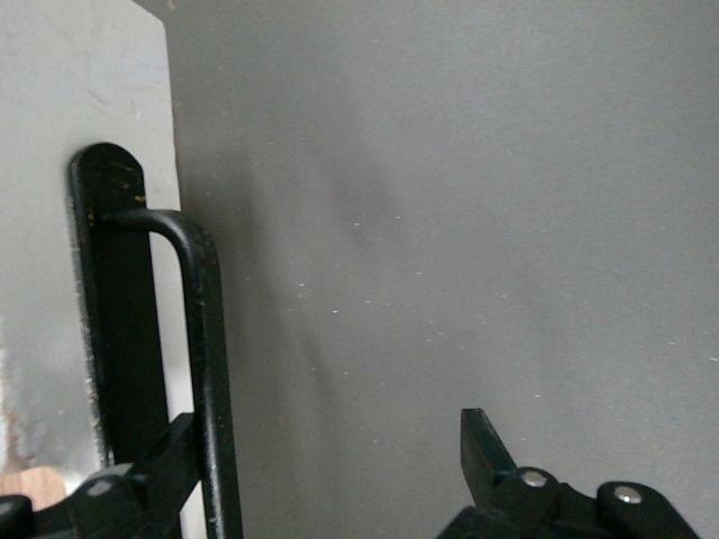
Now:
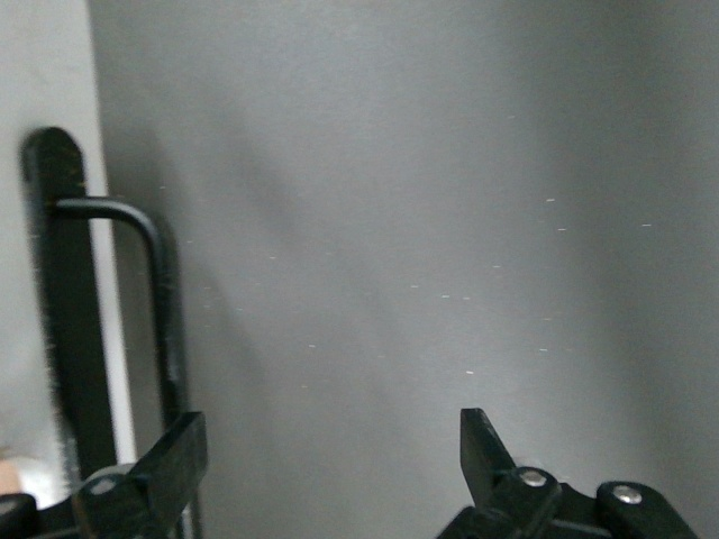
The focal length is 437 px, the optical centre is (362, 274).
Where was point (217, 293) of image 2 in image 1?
[440, 329]
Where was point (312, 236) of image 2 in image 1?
[551, 277]
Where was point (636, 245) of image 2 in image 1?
out of view
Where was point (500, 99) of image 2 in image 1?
out of view
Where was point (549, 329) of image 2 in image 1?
out of view
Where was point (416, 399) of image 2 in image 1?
[659, 478]
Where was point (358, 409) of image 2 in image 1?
[583, 476]
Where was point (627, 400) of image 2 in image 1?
out of view
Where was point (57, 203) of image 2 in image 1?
moved
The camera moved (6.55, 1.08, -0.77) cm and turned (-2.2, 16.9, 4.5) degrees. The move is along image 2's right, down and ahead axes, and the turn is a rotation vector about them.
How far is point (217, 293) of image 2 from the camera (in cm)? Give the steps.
Match in image 1: (440, 329)
Lens distortion: small
Without the rotation = (440, 329) rotated by (2.2, -16.9, -4.5) degrees = (313, 310)
Shift in x = 313 - 217 = 96 px
Pixels from centre = 313 - 362 = -49 px
Depth = (focal length * move right - pixels from centre * move ahead) / shift = (437 * 6.55 - (-49) * (-0.77)) / 96 = (2862.35 - 37.73) / 96 = 2824.62 / 96 = 29.4 cm
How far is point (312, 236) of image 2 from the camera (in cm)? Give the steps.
Match in image 1: (551, 277)
Lens distortion: small
Without the rotation = (551, 277) rotated by (2.2, -16.9, -4.5) degrees = (411, 252)
Shift in x = 411 - 312 = 99 px
Pixels from centre = 411 - 362 = 49 px
Depth = (focal length * move right - pixels from centre * move ahead) / shift = (437 * 6.55 - 49 * (-0.77)) / 99 = (2862.35 - (-37.73)) / 99 = 2900.08 / 99 = 29.3 cm
